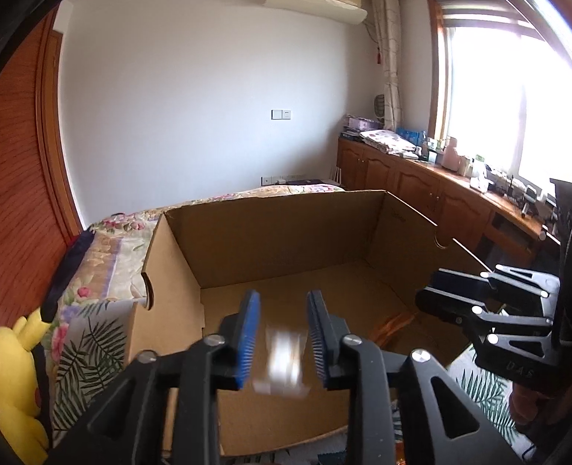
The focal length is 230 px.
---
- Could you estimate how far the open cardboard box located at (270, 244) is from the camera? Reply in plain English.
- Depth: 29.4 cm.
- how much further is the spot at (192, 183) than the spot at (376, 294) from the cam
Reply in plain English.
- I'd say 140.6 cm.
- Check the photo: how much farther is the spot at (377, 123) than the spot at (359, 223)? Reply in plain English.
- Just about 135.6 cm.
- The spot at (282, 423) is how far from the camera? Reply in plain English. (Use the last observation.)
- Close to 15.3 cm.
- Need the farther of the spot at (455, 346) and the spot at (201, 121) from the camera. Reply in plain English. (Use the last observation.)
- Farther: the spot at (201, 121)
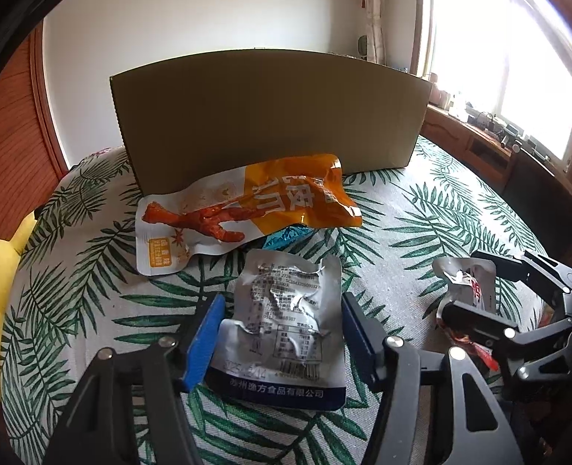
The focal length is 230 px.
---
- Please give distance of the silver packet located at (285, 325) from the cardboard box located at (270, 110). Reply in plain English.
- My estimate is 13.7 cm.
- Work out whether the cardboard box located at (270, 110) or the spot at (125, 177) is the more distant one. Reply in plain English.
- The spot at (125, 177).
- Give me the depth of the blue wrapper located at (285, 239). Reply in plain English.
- Somewhere near 14.8 cm.
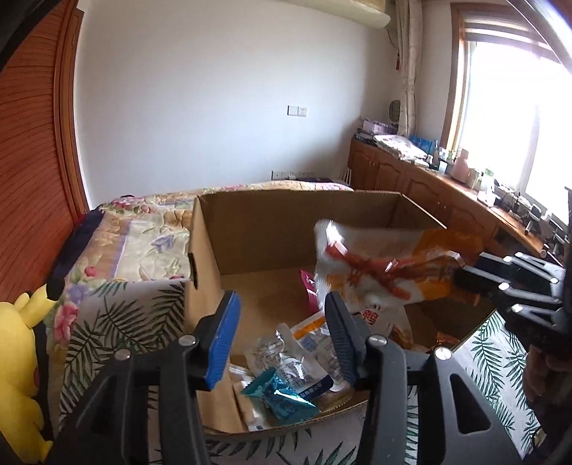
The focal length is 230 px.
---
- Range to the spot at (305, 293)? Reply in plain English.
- 30.2 cm.
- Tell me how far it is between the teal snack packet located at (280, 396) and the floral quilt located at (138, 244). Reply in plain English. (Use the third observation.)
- It's about 73.2 cm.
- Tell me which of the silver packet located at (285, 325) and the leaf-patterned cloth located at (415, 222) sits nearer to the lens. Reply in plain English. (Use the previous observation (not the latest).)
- The silver packet, I think.
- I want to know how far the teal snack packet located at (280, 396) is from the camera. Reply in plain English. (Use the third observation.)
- The teal snack packet located at (280, 396) sits about 15.5 cm away.
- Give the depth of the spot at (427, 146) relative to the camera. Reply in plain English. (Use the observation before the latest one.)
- 35.5 cm from the camera.
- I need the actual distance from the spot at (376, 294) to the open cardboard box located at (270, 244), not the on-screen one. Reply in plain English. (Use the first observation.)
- Just about 16.6 cm.
